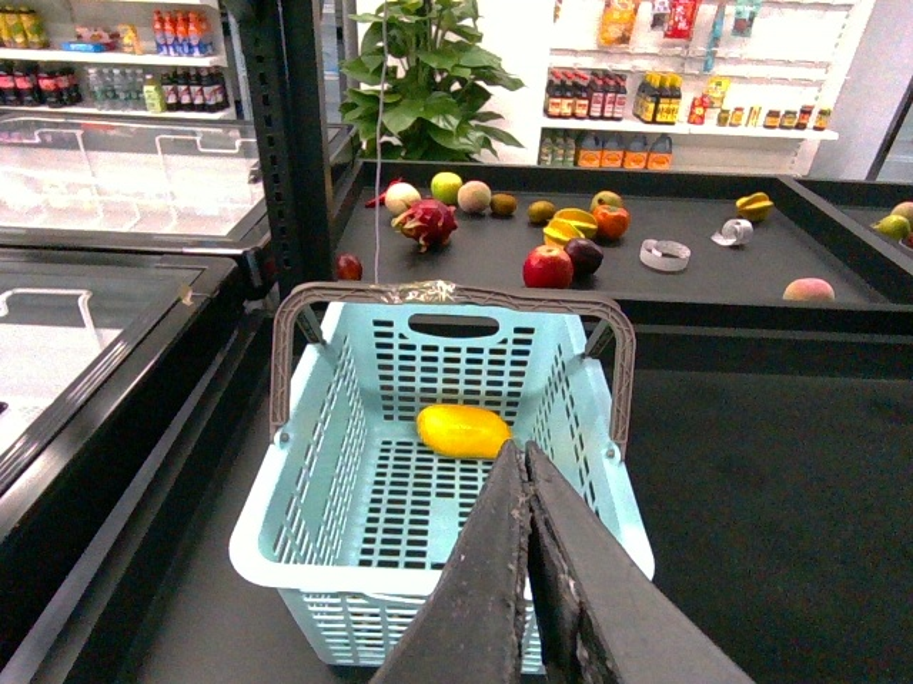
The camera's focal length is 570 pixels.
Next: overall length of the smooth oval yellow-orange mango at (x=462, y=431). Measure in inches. 4.7
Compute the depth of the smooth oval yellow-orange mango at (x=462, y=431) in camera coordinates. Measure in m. 0.701
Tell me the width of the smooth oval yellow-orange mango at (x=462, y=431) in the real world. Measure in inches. 2.6
